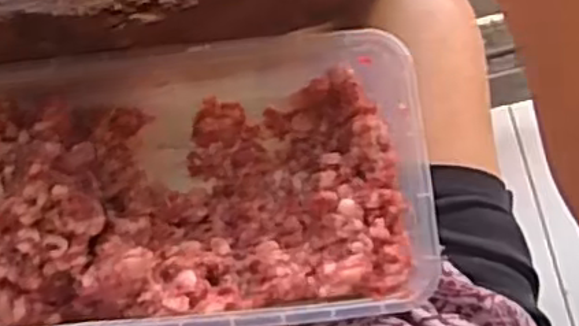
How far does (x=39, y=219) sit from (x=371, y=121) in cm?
19.5

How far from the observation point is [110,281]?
419 millimetres

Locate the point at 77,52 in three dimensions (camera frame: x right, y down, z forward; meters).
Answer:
(-0.108, -0.056, 0.405)

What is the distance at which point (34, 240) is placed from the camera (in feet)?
1.369

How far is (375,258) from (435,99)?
0.127 m

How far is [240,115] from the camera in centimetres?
49.9

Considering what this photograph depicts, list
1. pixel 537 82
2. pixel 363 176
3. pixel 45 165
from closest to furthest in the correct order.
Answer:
pixel 537 82
pixel 45 165
pixel 363 176

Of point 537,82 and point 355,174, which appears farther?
point 355,174

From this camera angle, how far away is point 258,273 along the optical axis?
457 mm

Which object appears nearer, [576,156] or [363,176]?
[576,156]

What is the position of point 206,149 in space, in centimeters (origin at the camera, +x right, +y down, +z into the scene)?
(-5.1, -0.8, 49.4)

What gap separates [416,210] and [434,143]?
0.312 feet

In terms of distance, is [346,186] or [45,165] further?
[346,186]

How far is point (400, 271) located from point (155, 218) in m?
0.141

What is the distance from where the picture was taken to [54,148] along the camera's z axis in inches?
16.98

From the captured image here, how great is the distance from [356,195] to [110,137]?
0.149 metres

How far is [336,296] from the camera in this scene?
0.449 meters

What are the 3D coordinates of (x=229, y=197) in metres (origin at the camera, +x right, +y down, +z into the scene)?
(-0.037, 0.021, 0.488)

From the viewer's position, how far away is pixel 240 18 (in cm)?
42.6

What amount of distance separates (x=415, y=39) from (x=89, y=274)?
254 millimetres

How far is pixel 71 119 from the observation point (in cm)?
45.9

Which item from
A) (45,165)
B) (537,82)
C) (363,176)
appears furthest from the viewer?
(363,176)

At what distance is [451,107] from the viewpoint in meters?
0.524
